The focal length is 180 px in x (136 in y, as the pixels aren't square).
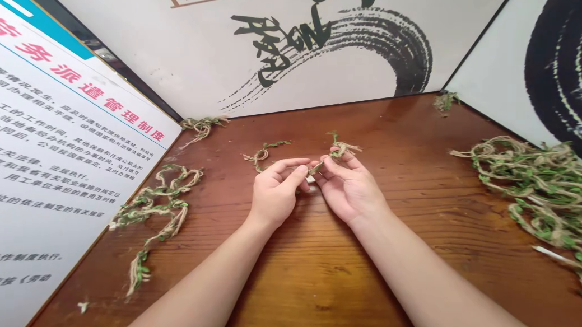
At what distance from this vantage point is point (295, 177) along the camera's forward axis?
239mm

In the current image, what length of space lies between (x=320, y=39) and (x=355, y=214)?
0.41m

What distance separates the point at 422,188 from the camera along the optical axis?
280mm

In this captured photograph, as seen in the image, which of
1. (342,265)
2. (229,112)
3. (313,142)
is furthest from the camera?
(229,112)

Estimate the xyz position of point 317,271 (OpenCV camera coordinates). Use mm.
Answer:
(34, 181, 229)

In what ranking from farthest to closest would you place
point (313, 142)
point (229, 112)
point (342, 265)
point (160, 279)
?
point (229, 112), point (313, 142), point (160, 279), point (342, 265)

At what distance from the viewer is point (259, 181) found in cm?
24.6

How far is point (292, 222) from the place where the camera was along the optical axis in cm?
27.9

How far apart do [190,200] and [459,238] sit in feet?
1.39

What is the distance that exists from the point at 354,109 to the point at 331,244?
409mm

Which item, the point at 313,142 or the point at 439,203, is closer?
the point at 439,203

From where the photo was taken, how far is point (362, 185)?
0.22 m

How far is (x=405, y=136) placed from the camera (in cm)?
36.0

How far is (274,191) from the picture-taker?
221 millimetres

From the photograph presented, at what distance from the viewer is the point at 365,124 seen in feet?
1.33

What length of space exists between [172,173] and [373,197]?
1.324 ft

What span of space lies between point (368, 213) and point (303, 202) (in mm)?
116

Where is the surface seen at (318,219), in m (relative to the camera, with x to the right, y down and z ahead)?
(0.043, 0.115, 0.274)

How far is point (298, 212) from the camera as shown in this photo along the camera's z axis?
28.9 centimetres

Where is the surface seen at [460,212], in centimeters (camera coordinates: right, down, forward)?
(24.1, 9.3, 25.1)

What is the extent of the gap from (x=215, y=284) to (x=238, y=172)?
224 millimetres

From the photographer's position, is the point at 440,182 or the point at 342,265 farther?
the point at 440,182

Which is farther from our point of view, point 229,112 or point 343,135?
point 229,112
